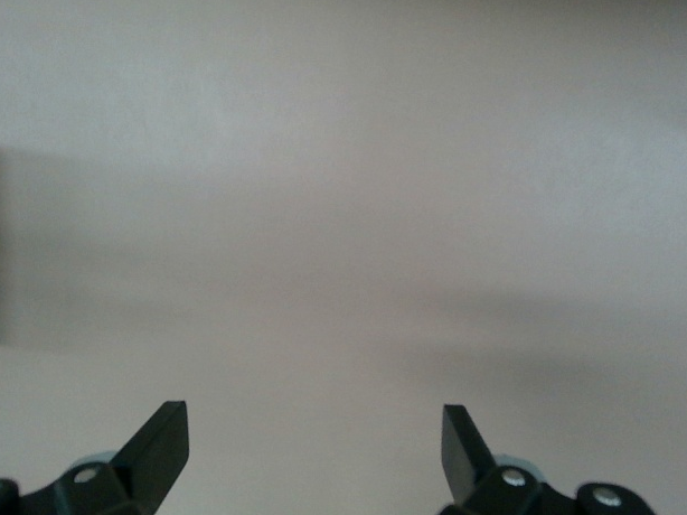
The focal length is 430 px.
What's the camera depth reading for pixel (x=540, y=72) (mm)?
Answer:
Approximately 484 millimetres.
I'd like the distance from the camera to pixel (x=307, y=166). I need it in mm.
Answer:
Approximately 513 millimetres.
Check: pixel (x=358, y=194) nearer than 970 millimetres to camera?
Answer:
Yes.
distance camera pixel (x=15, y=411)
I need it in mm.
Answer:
Approximately 578 millimetres.
